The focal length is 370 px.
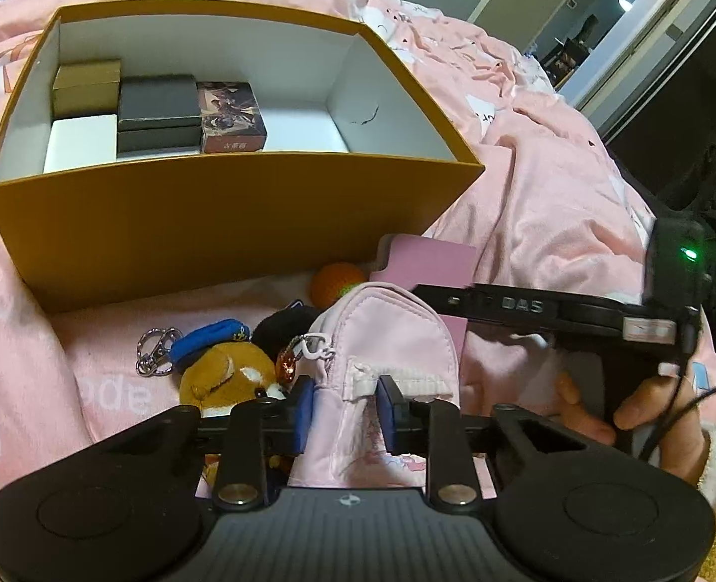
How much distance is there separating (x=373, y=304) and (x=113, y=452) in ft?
0.413

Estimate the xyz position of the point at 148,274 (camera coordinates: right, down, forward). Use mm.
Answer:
(-120, -10, 191)

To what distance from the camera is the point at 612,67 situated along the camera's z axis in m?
2.223

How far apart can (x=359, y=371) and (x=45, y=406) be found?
0.157 m

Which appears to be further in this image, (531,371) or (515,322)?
(531,371)

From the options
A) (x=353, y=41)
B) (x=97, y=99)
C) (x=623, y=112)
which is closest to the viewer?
(x=97, y=99)

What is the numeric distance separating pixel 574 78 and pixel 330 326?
12.612 feet

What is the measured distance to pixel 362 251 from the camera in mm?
285

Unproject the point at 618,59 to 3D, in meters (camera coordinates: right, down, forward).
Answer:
(2.234, -1.974, 2.133)

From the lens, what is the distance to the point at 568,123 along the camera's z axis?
0.565 m

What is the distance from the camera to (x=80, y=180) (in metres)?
0.111

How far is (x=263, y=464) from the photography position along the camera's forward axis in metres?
0.070

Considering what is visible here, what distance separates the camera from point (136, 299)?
0.206 meters

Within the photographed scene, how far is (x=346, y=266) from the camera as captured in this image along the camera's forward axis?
0.273 m

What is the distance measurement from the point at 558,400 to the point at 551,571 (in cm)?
20.1

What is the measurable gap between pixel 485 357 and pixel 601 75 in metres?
3.494

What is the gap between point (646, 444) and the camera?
149 millimetres

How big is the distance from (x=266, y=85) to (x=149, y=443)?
361 millimetres

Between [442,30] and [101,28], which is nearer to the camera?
[101,28]

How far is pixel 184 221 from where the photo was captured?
16.5cm

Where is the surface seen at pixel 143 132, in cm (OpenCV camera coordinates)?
(-17.0, -12.8, 24.3)

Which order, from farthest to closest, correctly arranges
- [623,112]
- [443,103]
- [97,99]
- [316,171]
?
[623,112] > [443,103] > [97,99] > [316,171]

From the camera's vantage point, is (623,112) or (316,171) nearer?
(316,171)
